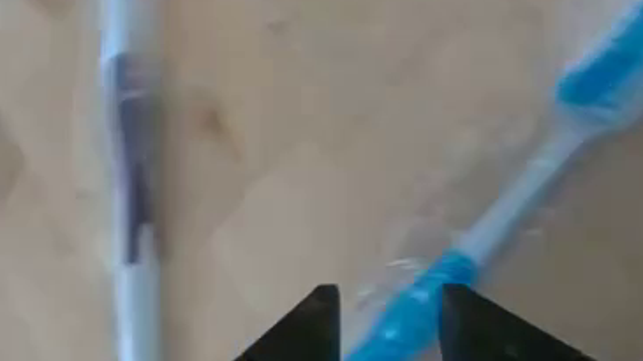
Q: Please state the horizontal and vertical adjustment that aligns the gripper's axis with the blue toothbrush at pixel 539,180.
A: 0.030 meters right, 0.022 meters up
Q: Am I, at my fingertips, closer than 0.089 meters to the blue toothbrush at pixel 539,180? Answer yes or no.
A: yes
